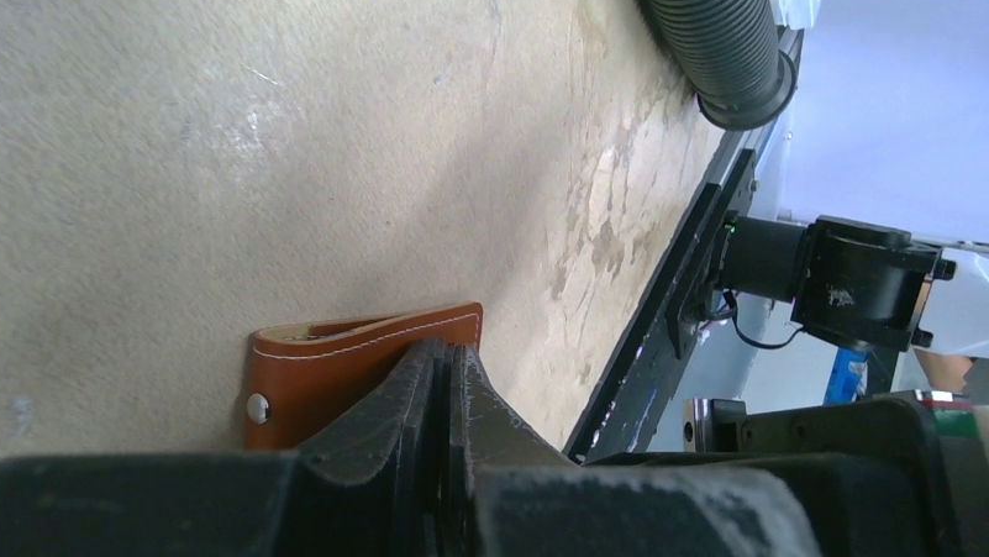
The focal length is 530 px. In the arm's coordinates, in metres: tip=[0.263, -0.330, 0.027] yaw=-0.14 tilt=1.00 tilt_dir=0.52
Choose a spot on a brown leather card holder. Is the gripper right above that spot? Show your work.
Brown leather card holder: at (321, 362)
Going straight down, the gripper lands at: (397, 333)
Offset right in the picture ≈ -0.036 m
Offset up in the picture ≈ 0.009 m (as if seen from straight overhead; perspective puts the point's pixel below the landing spot)
Picture right, in the arm's axes = (cos(yaw), sin(yaw)) = (cos(-0.14), sin(-0.14)) = (0.990, -0.140)
Picture up, in the arm's axes = (-sin(yaw), cos(yaw)) = (0.140, 0.990)
Move = offset right × picture right + offset up × picture up = -0.036 × (0.990, -0.140) + 0.009 × (0.140, 0.990) = (-0.034, 0.014) m
New position = tip + move = (0.263, -0.330) + (-0.034, 0.014) = (0.229, -0.316) m
Length of the move = √((-0.034)² + 0.014²) = 0.037 m
Lined up (within 0.02 m)? 0.037 ≥ 0.02, so no
